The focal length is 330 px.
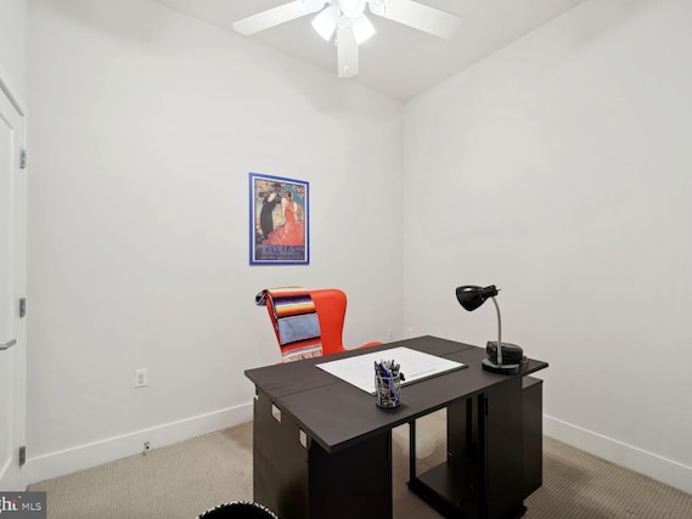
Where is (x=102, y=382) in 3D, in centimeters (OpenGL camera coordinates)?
(-155, -78, -214)

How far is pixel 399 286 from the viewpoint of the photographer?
145 inches

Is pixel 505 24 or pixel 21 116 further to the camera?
pixel 505 24

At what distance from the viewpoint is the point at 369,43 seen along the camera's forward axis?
8.94 feet

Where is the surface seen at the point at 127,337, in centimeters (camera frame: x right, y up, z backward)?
(-145, -51, -222)

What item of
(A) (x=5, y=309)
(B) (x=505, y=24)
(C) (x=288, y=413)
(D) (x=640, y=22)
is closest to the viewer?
(C) (x=288, y=413)

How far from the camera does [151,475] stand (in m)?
1.99

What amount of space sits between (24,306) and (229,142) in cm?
164

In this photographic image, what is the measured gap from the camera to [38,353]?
6.43 ft

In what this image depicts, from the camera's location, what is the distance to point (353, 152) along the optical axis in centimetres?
333

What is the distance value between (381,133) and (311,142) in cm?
89

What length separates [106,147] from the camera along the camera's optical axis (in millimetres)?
2153

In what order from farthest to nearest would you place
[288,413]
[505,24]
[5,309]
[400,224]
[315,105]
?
[400,224] → [315,105] → [505,24] → [5,309] → [288,413]

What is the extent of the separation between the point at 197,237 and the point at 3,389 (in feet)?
4.24

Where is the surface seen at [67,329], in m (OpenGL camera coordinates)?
(-1.69, -0.43, -2.04)

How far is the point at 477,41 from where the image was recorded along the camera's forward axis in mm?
2666

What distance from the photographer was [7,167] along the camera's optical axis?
163cm

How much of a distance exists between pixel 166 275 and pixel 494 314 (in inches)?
101

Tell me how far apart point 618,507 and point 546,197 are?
1909 millimetres

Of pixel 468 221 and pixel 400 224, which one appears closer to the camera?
pixel 468 221

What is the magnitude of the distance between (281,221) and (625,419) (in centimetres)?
278

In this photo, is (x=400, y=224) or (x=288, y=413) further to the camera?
(x=400, y=224)

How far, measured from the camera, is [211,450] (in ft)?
7.41
